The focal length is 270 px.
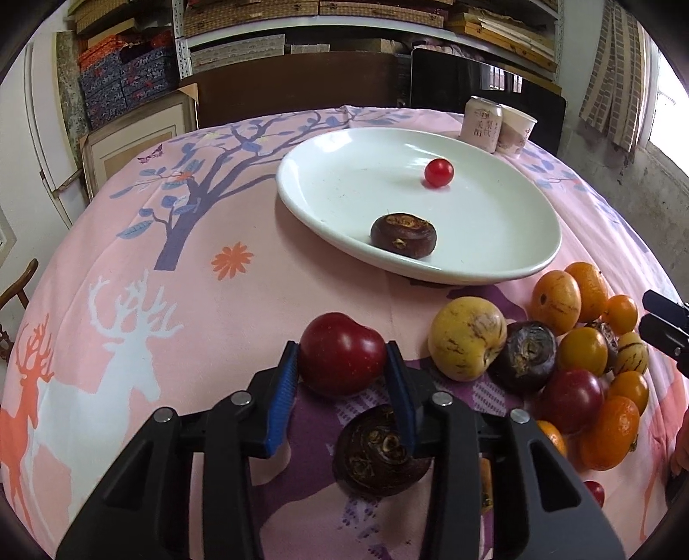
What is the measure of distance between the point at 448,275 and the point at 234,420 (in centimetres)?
11.4

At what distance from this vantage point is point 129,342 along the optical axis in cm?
13.1

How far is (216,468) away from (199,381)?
8.8cm

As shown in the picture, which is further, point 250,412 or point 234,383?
point 234,383

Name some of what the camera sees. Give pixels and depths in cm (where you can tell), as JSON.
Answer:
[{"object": "cherry tomato", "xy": [438, 172], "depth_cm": 22.6}, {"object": "dark brown water chestnut", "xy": [404, 236]}, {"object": "dark red plum", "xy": [342, 360], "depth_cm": 10.1}, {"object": "white plate", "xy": [327, 172], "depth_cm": 24.5}]

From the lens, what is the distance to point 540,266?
0.129 m

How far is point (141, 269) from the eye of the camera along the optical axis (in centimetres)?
17.5

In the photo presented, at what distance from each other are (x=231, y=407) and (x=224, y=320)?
87mm

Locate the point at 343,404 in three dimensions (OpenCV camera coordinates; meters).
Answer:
(0.002, 0.058, 0.119)

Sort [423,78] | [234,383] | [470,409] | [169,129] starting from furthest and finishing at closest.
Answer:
1. [423,78]
2. [169,129]
3. [234,383]
4. [470,409]

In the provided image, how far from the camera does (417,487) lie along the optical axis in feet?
0.297

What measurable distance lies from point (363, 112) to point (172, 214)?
0.404 metres

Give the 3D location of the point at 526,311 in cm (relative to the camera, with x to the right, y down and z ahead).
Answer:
(13.0, 1.9, 15.2)

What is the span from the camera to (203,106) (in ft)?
2.547

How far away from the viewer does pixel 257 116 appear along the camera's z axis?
86.8 centimetres

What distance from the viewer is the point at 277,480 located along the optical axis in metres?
0.093

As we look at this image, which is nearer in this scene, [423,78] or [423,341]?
[423,341]

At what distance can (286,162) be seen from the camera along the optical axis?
0.682 feet
